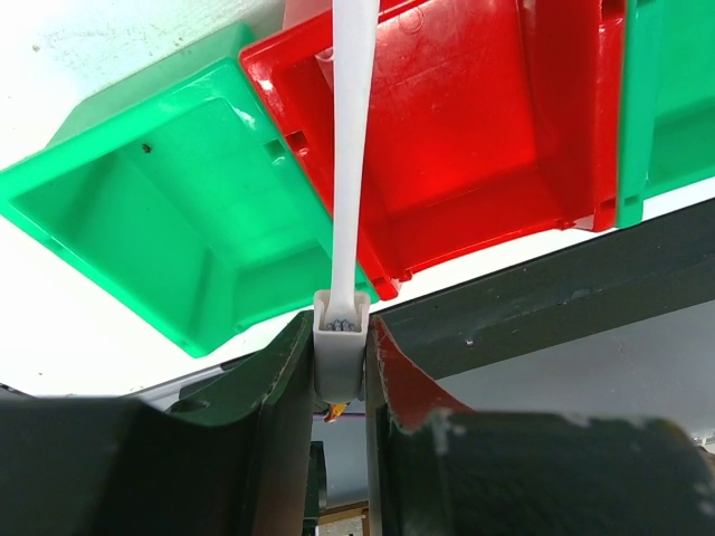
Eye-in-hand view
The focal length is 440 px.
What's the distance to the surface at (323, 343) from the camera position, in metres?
I'd say 0.116 m.
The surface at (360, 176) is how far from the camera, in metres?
Looks like 0.113 m.
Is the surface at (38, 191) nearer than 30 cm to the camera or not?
Yes.
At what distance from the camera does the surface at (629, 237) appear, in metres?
Somewhere near 0.330 m.
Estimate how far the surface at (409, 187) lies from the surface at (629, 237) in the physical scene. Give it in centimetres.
Just about 18.4 cm.
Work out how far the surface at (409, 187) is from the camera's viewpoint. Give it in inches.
Roughly 10.9 in from the viewpoint.
